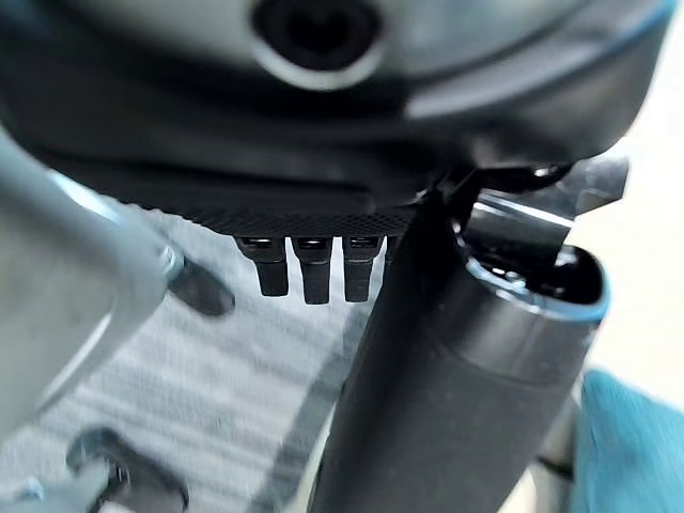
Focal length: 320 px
### Which is closest to the camera between the surface at (x=449, y=48) and the surface at (x=265, y=305)?
surface at (x=449, y=48)

### Find the distance between the surface at (x=288, y=73) and the surface at (x=449, y=48). [millimetres] Digits only.
23

### what depth is the surface at (x=217, y=87) at
[millimetres] Digits only.
47

### depth from camera for the surface at (x=188, y=196)
[millimetres] Digits only.
62

### Compute the depth of the surface at (x=149, y=145) in camera coordinates. [millimetres] Digits only.
53

### How far does the camera sit from the surface at (x=288, y=73)? [millimetres] Digits only.
47

### How far into the scene is the surface at (x=376, y=431), counting from the camera? [millimetres] Digits only.
72

